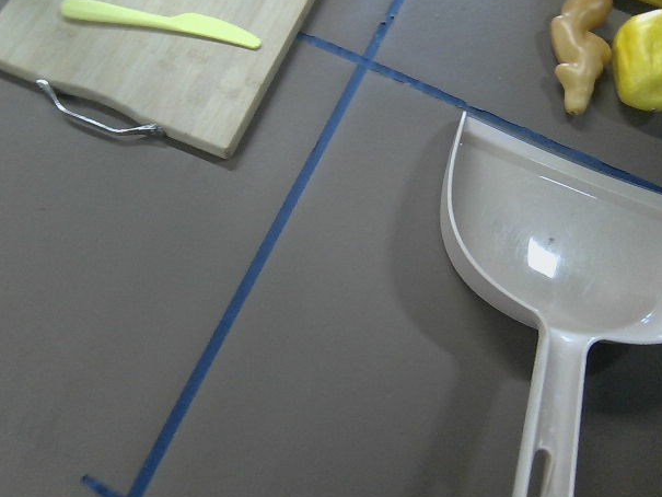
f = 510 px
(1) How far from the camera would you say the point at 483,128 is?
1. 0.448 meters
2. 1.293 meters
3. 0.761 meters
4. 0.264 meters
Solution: 1
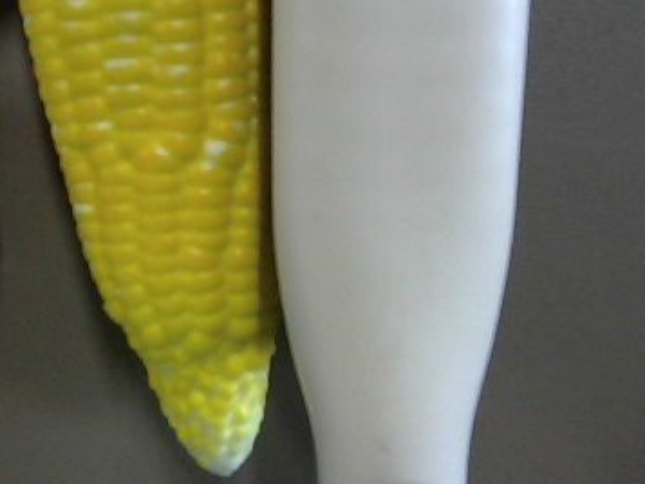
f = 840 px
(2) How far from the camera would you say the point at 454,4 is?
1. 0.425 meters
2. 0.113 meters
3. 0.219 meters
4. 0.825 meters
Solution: 2
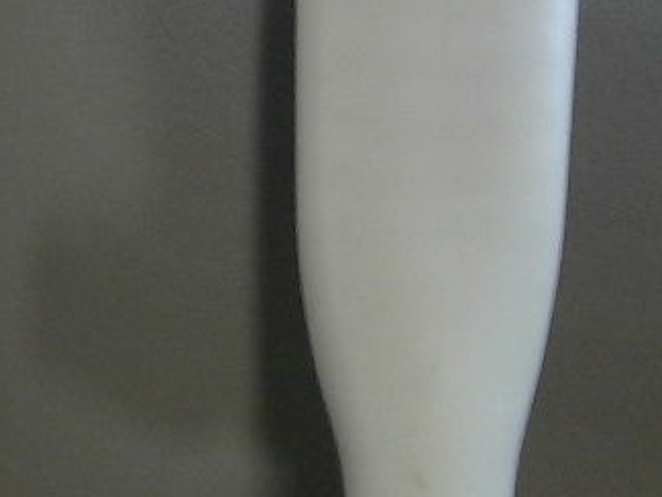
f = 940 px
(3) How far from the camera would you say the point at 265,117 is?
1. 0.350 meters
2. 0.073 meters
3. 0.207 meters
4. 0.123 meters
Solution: 3
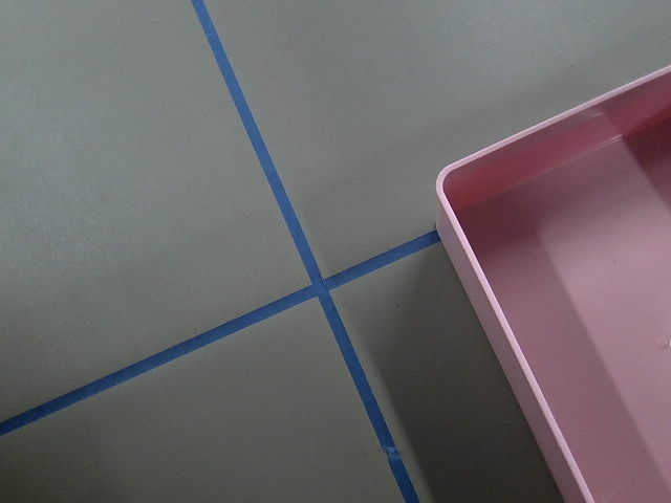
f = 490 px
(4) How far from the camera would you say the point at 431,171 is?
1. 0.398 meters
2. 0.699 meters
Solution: 1
